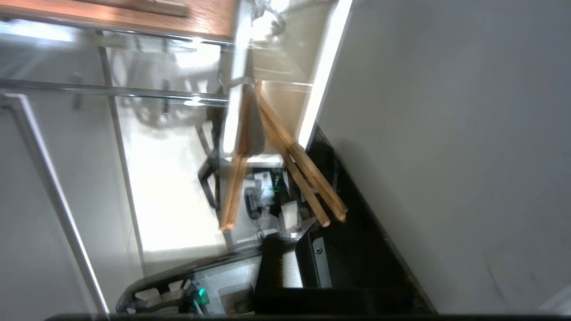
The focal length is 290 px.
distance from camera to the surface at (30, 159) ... 0.374 m.
